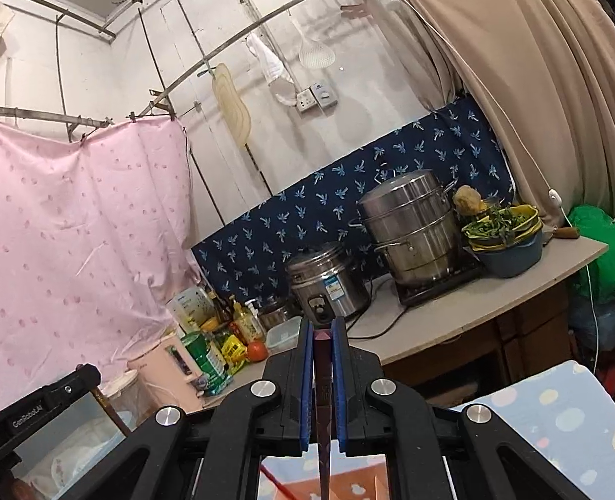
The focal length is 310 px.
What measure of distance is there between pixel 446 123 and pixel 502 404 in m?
1.046

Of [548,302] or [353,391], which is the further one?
[548,302]

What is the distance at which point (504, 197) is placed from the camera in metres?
0.980

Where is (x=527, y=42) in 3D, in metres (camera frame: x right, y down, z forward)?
(0.838, -0.816, 0.754)

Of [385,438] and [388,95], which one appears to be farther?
[388,95]

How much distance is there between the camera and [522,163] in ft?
3.047

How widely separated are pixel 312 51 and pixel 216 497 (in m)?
1.323

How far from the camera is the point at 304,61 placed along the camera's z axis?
1070 millimetres

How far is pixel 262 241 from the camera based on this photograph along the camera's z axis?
1.359m

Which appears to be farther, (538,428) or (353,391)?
(538,428)

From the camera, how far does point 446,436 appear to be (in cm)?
6.1

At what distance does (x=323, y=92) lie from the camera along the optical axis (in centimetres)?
125.0

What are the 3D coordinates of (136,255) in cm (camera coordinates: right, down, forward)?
(-69.2, 2.3, 111.1)

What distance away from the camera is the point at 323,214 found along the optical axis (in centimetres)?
127.0

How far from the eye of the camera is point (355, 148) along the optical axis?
130.3 cm

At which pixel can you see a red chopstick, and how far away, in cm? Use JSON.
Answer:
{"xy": [289, 495], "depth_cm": 30.2}

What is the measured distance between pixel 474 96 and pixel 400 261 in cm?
72.5

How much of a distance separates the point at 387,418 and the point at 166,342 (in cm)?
87.9
